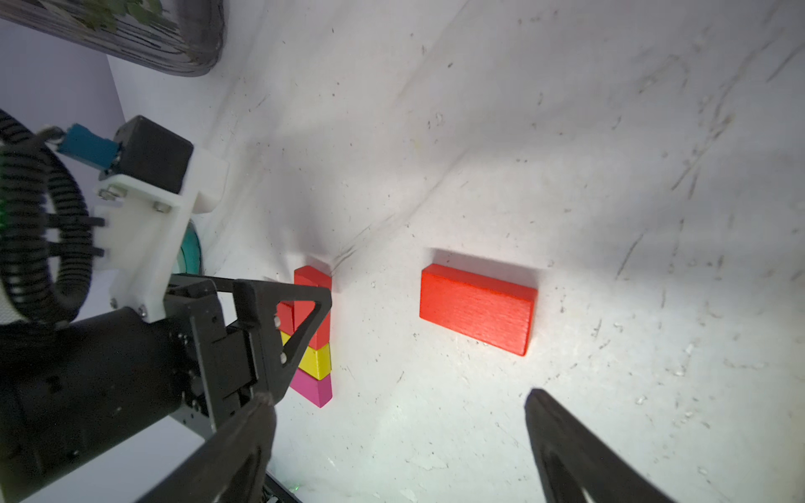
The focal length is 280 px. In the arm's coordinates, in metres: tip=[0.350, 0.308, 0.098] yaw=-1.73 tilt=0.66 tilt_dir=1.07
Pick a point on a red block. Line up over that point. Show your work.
Red block: at (479, 306)
Where the gripper would land: (474, 323)
Error right in the image ≈ 0.002 m
Error up in the image ≈ 0.009 m
Image right, in the arm's axes = (cos(yaw), sin(yaw)) = (cos(-1.73), sin(-1.73)) = (-0.159, -0.987)
Image up, in the arm's axes = (-sin(yaw), cos(yaw)) = (0.987, -0.159)
Move = error right × image right + error up × image up = 0.002 × (-0.159, -0.987) + 0.009 × (0.987, -0.159) = (0.009, -0.003) m
Goal = tip + move = (0.350, 0.308) + (0.009, -0.003) = (0.359, 0.305) m
Length of the move = √(0.009² + (-0.003)²) = 0.009 m
Lined up already (within 0.02 m)? 0.009 < 0.02, so yes
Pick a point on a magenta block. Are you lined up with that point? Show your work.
Magenta block: at (317, 390)
Where the gripper would land: (474, 323)
Error right in the image ≈ -0.138 m
Error up in the image ≈ -0.106 m
Image right, in the arm's axes = (cos(yaw), sin(yaw)) = (cos(-1.73), sin(-1.73)) = (-0.159, -0.987)
Image up, in the arm's axes = (-sin(yaw), cos(yaw)) = (0.987, -0.159)
Move = error right × image right + error up × image up = -0.138 × (-0.159, -0.987) + (-0.106) × (0.987, -0.159) = (-0.083, 0.153) m
Goal = tip + move = (0.350, 0.308) + (-0.083, 0.153) = (0.267, 0.461) m
Length of the move = √((-0.083)² + 0.153²) = 0.174 m
Lined up (within 0.02 m)? 0.174 ≥ 0.02, so no
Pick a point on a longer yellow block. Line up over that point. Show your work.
Longer yellow block: at (314, 364)
Where the gripper would land: (474, 323)
Error right in the image ≈ -0.138 m
Error up in the image ≈ -0.081 m
Image right, in the arm's axes = (cos(yaw), sin(yaw)) = (cos(-1.73), sin(-1.73)) = (-0.159, -0.987)
Image up, in the arm's axes = (-sin(yaw), cos(yaw)) = (0.987, -0.159)
Move = error right × image right + error up × image up = -0.138 × (-0.159, -0.987) + (-0.081) × (0.987, -0.159) = (-0.058, 0.149) m
Goal = tip + move = (0.350, 0.308) + (-0.058, 0.149) = (0.292, 0.457) m
Length of the move = √((-0.058)² + 0.149²) = 0.160 m
Lined up already (within 0.02 m)? 0.160 ≥ 0.02, so no
